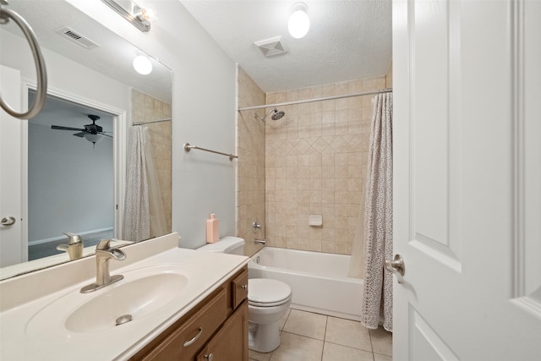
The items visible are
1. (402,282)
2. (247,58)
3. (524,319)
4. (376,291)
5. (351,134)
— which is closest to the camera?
(524,319)

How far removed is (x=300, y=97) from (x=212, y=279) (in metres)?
2.42

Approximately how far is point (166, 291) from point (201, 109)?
1254 millimetres

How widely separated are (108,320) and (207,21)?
1.87 m

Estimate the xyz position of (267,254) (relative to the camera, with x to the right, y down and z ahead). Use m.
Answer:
(-0.04, 0.93, 2.68)

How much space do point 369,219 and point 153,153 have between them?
1.68m

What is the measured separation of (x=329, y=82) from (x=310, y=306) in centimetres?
243

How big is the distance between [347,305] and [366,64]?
2302mm

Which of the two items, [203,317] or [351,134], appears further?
[351,134]

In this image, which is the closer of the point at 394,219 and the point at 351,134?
the point at 394,219

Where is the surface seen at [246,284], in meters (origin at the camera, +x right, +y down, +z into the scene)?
(-0.12, 0.54, 1.09)

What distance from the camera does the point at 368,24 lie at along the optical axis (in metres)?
1.59

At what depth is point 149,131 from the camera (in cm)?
119

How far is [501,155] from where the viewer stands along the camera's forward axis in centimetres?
37

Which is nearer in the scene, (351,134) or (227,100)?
(227,100)

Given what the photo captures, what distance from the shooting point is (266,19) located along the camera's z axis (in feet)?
4.98

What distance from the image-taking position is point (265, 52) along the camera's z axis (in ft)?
6.30

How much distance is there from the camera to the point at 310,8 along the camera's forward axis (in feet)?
4.74

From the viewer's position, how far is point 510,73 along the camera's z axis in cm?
35

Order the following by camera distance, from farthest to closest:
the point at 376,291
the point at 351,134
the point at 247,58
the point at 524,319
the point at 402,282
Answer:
the point at 351,134
the point at 247,58
the point at 376,291
the point at 402,282
the point at 524,319

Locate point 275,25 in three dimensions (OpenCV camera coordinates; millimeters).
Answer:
(35, -1162, 1587)

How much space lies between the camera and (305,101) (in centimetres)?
206

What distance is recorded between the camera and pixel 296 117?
2.70 meters
